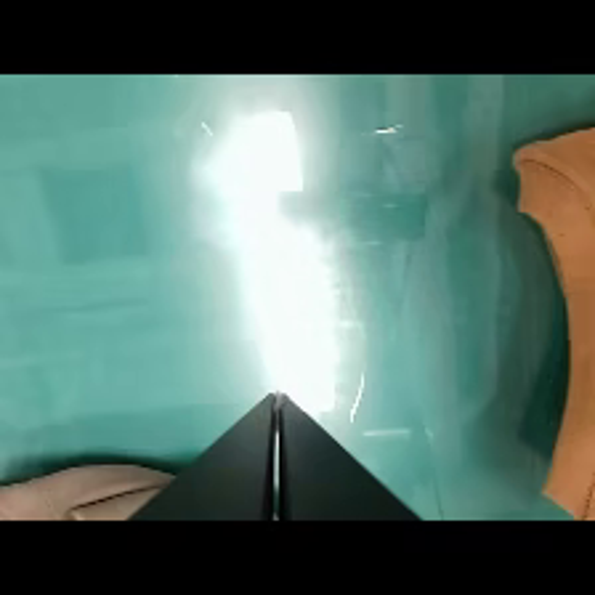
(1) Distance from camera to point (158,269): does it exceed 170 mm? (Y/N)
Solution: Y.
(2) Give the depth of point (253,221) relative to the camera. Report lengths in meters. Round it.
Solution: Its depth is about 0.34 m.
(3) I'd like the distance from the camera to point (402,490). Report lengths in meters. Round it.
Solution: I'd estimate 0.37 m.
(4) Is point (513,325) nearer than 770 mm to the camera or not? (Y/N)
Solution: Y.
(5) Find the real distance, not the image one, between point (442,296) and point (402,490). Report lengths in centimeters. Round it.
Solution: Best guess: 12 cm.
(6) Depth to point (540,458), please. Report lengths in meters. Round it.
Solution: The camera is 0.35 m from point (540,458).
